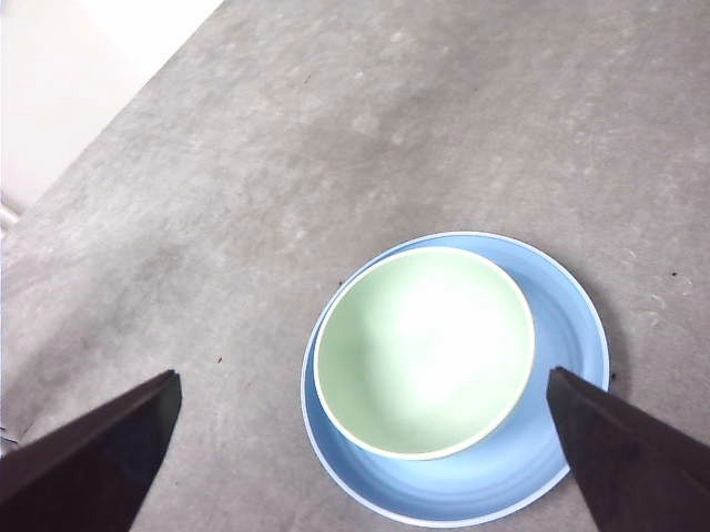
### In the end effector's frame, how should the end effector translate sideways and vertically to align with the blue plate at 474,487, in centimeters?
Shift 6.4cm right and 15.5cm down.

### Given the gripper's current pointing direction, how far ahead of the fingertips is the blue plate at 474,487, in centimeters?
Still 12.2cm.

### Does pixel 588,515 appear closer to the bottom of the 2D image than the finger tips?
Yes.

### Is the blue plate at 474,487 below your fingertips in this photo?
Yes.

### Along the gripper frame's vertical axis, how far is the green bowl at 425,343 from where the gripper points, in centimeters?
The gripper should go 10.0cm down.

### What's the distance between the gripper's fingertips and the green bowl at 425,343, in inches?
About 8.6in.

